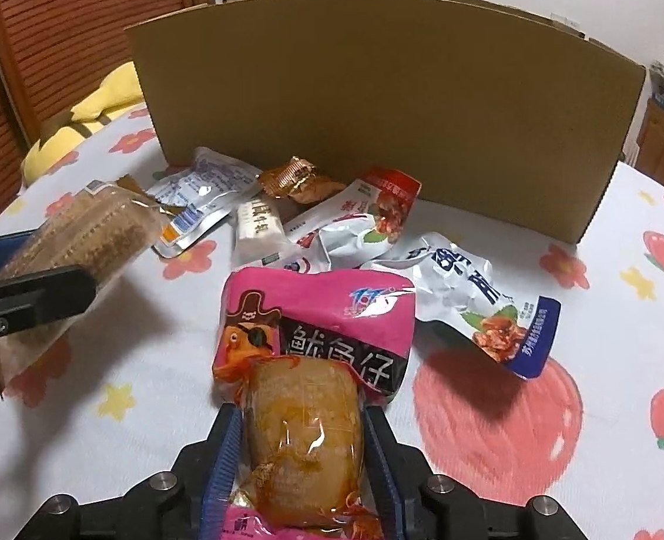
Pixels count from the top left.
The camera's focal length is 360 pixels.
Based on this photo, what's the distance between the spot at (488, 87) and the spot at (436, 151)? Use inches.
2
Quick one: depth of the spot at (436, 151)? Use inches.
7
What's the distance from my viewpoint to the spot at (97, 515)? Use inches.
2
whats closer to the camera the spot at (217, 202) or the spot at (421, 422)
spot at (421, 422)
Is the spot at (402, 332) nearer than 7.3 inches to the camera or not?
yep
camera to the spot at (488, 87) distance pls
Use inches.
6
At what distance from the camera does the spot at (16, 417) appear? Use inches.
5
